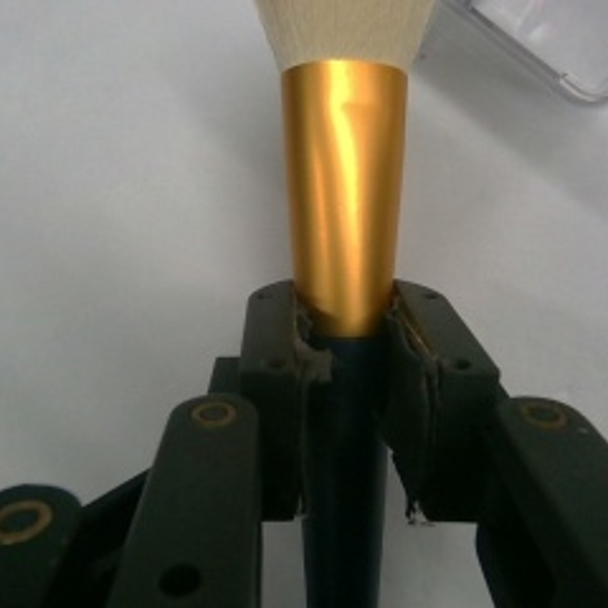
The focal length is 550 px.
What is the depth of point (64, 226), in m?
0.143
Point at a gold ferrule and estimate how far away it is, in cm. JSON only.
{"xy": [345, 95], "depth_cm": 7.9}
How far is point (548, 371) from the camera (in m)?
0.126
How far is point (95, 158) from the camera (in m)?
0.144
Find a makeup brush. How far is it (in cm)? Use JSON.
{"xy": [345, 44], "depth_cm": 7.8}
